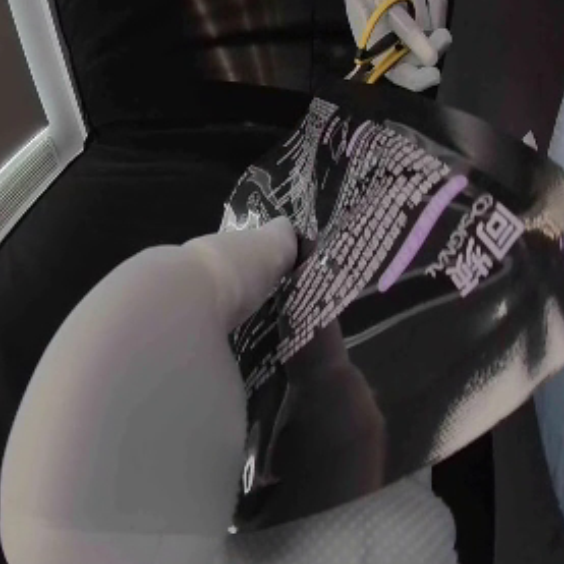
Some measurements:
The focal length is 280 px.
estimated depth of the spot at pixel (37, 334) (inches) = 23.9
measured depth of the spot at pixel (127, 147) (inches) = 45.9
sensor-to-spot at pixel (64, 53) distance (inches) = 34.0
camera-to-spot at pixel (275, 90) distance (inches) = 39.8
closer to camera (the spot at pixel (45, 53) vs the spot at pixel (9, 336)) = spot at pixel (9, 336)
distance from camera to the spot at pixel (227, 172) (inches) = 40.9
direct distance the spot at pixel (9, 336)–the spot at pixel (227, 172) (inches) = 36.5
